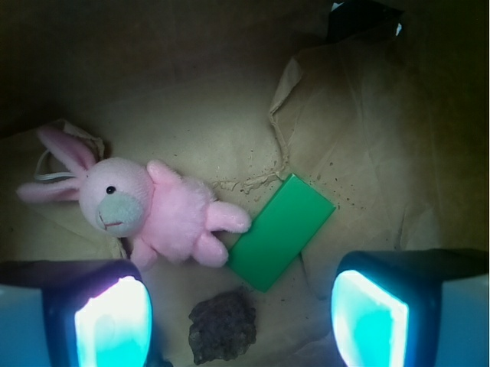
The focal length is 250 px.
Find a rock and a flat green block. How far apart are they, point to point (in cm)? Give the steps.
Rock: pixel (223, 326), depth ≈ 13.0 cm
Flat green block: pixel (282, 232), depth ≈ 13.3 cm
Difference in the image plane ≈ 5.9 cm
Depth difference = 13.3 - 13.0 = 0.3 cm
Distance = sqrt(difference in the image plane^2 + depth difference^2) = sqrt(5.9^2 + 0.3^2) = 5.9 cm
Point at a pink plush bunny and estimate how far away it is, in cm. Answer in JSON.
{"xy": [142, 207], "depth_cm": 11.1}
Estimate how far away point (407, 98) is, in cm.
12.7
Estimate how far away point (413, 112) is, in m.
0.128
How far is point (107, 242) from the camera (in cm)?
14.1
